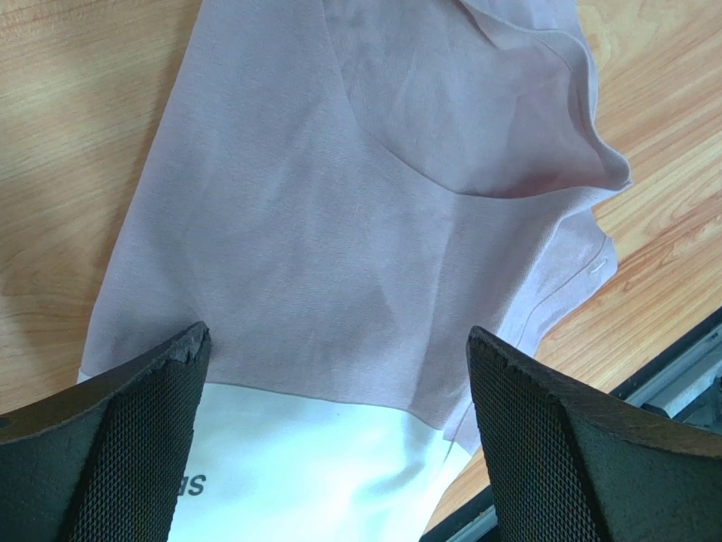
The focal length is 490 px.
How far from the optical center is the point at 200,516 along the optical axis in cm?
16.3

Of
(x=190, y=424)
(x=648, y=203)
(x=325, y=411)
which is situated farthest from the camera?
(x=648, y=203)

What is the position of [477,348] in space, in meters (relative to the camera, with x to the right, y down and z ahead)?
(0.033, 0.022, 0.142)

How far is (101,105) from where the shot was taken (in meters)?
0.127

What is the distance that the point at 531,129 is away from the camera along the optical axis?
195 millimetres

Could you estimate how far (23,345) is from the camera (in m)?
0.129

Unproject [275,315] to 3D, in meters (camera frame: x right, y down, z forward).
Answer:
(-0.029, 0.015, 0.163)

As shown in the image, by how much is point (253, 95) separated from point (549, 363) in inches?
7.03

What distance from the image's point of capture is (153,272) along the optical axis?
142mm

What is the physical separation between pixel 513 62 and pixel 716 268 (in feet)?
0.628

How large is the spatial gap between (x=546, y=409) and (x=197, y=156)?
0.113m

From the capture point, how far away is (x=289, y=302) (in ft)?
0.539

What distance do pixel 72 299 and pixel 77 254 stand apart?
0.013 metres

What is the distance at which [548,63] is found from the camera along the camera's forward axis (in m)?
0.191

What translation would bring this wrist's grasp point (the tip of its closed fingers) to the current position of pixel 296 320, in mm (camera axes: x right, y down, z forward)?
(-15, -4, 18)

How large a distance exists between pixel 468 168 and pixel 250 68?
0.291 ft

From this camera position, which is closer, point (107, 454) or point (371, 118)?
point (107, 454)

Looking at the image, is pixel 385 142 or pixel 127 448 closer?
pixel 127 448

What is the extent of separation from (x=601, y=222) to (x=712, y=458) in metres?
0.194

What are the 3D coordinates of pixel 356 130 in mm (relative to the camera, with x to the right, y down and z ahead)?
(-2, -47, 163)

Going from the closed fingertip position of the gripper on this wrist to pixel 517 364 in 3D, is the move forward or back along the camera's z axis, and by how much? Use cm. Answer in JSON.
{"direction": "back", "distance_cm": 3.5}

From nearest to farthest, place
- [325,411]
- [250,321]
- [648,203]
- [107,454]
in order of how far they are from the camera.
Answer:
[107,454] < [250,321] < [325,411] < [648,203]

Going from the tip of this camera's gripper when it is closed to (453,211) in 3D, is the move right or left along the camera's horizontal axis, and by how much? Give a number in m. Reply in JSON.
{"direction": "right", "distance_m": 0.042}

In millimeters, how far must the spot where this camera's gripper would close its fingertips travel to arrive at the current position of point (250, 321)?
31

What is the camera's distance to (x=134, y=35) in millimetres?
127

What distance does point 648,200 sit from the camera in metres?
0.243

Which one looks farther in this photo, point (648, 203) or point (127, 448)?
point (648, 203)
